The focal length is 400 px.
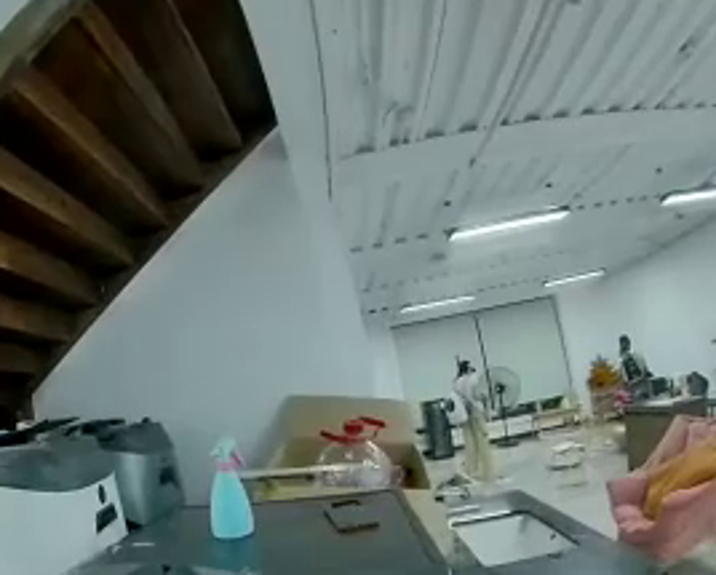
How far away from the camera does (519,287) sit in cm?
657.7

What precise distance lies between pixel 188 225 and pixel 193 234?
5.7 cm

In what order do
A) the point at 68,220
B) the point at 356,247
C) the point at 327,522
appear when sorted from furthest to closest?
the point at 356,247 → the point at 68,220 → the point at 327,522

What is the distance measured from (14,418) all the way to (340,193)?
272.4cm

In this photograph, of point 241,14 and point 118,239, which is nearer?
point 241,14

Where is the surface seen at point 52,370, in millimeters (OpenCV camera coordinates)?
(-1685, 433, 1762)

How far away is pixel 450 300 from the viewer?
22.397 feet

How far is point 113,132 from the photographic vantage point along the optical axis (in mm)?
1417

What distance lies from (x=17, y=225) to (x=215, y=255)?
103.0cm

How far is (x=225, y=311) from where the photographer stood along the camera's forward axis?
6.612 ft

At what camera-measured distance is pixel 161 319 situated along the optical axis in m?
1.932

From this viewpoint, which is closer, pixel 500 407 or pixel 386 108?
pixel 386 108

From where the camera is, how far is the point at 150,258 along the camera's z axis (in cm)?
196.8

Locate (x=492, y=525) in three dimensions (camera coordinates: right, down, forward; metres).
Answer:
(0.590, 0.876, 1.496)

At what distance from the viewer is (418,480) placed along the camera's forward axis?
1.433 meters

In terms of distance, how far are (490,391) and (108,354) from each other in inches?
248.09

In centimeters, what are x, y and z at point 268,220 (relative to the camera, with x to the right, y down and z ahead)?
(-46.5, -37.1, 219.0)

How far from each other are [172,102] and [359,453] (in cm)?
161.9

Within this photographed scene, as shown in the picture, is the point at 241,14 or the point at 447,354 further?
the point at 447,354

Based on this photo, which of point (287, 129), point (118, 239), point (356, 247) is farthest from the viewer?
point (356, 247)

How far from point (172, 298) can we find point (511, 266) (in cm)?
521.5

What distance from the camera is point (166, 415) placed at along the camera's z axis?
1.822 meters

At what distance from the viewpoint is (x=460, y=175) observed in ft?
12.371
